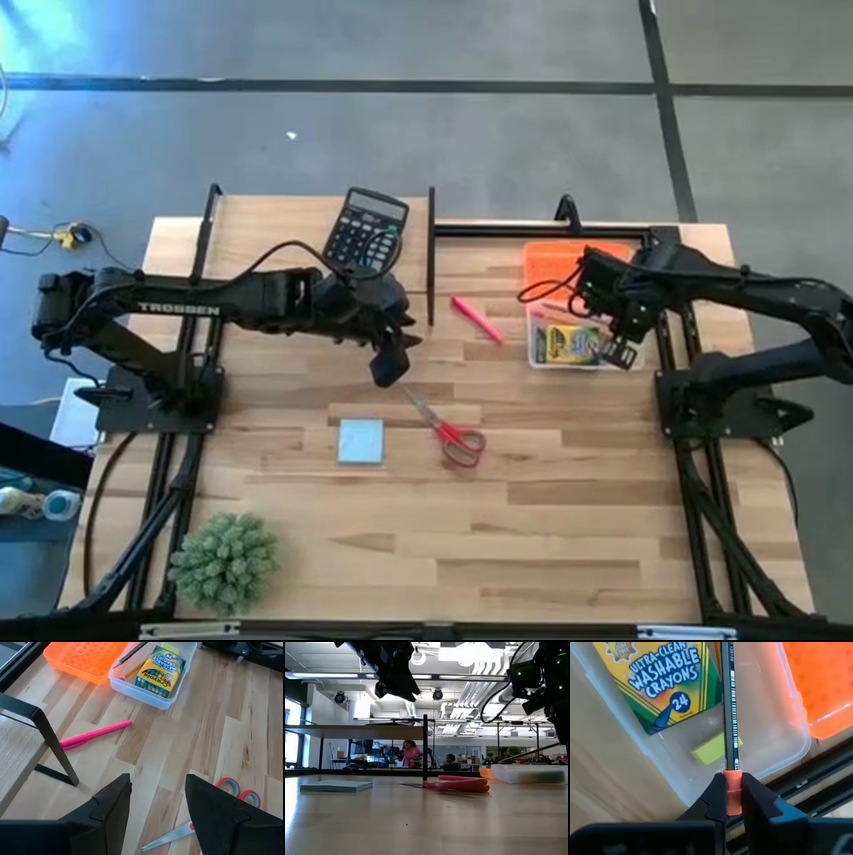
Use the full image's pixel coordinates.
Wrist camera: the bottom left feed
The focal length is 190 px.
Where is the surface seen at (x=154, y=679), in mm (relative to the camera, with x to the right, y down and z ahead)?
(25, -133, 372)

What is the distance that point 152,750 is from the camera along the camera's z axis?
33.7 centimetres

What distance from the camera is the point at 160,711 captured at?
378mm

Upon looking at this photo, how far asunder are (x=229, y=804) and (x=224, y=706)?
382 mm

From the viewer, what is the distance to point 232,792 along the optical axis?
0.317 m

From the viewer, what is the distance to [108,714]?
1.182 feet

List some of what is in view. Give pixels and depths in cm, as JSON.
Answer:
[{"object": "pink-red marker", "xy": [95, 734], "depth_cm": 33.3}]

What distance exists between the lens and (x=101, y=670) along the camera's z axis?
0.400 meters

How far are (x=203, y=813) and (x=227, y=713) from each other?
0.365 m

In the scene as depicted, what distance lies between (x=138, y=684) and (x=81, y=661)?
136 mm

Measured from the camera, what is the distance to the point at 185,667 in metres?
0.398

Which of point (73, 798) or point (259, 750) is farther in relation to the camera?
point (259, 750)

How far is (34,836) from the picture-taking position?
1.37 inches

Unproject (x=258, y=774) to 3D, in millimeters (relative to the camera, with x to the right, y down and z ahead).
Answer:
(210, 46, 338)

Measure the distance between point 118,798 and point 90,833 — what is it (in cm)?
2.8

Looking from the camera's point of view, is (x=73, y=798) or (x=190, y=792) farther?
(x=73, y=798)

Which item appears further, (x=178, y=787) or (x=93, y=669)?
(x=93, y=669)

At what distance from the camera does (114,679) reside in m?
0.356
